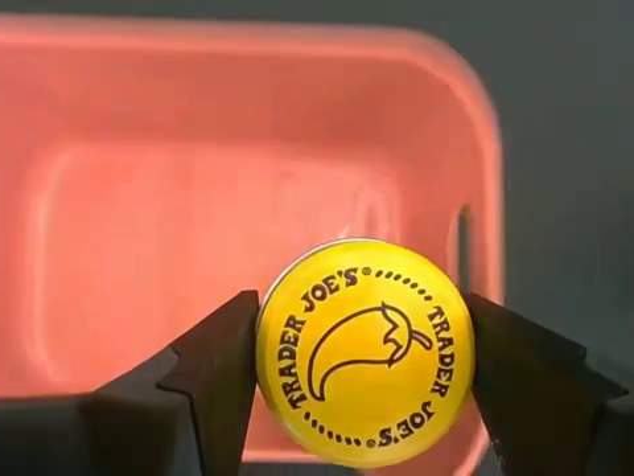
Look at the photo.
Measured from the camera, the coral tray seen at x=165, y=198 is 20.6 cm away.
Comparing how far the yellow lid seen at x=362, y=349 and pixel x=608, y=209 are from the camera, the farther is pixel x=608, y=209.
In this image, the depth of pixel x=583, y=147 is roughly 21.4 cm.
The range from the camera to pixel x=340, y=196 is 20.7 cm.
